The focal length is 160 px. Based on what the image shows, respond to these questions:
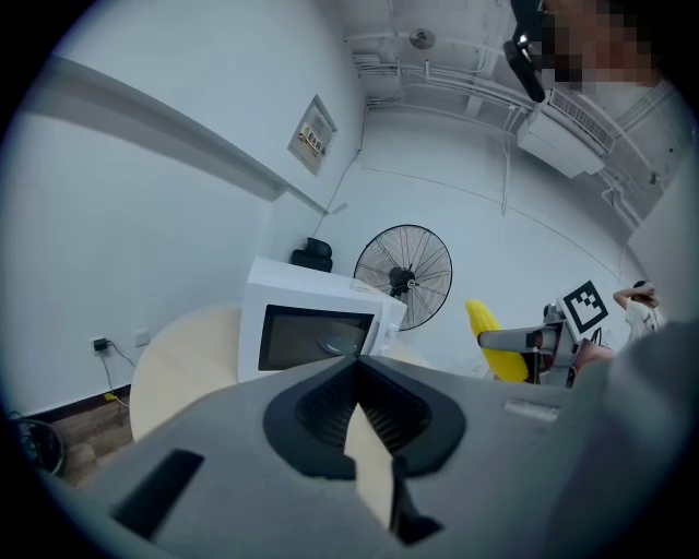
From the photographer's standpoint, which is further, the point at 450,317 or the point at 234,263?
the point at 450,317

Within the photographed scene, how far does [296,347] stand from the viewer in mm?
343

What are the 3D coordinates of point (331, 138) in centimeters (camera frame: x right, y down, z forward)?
(-21.4, -132.3, 128.5)

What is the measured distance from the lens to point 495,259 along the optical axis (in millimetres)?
1374

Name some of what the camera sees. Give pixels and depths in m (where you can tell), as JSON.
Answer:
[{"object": "corn cob", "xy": [507, 364]}, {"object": "white microwave", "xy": [310, 328], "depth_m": 0.348}]

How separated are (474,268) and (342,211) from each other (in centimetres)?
152.2

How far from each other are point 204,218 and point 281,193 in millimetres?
598

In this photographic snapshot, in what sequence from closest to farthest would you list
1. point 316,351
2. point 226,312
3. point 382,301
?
point 316,351
point 382,301
point 226,312

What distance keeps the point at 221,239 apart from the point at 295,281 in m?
0.916

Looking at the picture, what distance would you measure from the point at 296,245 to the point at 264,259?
1.014 meters

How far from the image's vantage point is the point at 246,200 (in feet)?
3.099

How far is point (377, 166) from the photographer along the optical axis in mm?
1654

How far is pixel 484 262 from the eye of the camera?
1407mm

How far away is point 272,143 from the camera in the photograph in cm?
79.5

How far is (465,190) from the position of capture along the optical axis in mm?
1421

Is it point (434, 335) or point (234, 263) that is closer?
point (234, 263)

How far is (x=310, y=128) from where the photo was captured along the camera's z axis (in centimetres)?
102.6

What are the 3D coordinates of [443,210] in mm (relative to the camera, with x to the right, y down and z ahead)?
(917, -686, 1496)
